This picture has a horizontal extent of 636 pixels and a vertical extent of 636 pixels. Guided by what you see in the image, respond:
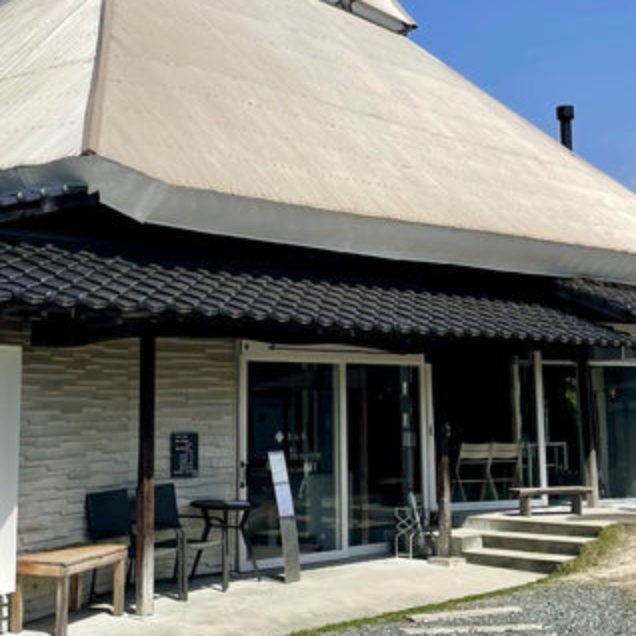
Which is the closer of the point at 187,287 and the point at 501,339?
the point at 187,287

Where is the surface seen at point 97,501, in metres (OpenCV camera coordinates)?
(-1.99, 1.63, 9.49)

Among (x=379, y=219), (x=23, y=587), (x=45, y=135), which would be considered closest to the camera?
(x=23, y=587)

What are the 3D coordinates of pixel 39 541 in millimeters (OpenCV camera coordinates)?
(-2361, 1873, 8936)

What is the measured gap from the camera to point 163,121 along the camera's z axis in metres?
10.5

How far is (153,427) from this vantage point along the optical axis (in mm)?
8919

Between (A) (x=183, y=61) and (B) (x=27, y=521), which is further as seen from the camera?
(A) (x=183, y=61)

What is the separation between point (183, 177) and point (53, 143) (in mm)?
1255

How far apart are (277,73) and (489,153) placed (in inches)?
151

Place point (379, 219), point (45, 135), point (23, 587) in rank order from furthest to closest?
point (379, 219) → point (45, 135) → point (23, 587)

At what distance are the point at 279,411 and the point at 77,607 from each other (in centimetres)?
315

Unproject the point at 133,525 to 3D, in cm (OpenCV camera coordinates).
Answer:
(-168, 186, 961)

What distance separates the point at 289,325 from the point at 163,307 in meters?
1.34

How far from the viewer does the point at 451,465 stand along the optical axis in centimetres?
1359

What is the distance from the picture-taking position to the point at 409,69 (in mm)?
17180

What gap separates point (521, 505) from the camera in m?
12.7

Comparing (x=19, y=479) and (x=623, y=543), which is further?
(x=623, y=543)

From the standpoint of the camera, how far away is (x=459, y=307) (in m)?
12.1

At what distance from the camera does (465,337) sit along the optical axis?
35.7 ft

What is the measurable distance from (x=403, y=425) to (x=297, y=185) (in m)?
3.23

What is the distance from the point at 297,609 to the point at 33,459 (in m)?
2.59

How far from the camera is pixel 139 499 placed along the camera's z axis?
883cm

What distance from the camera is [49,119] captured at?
398 inches
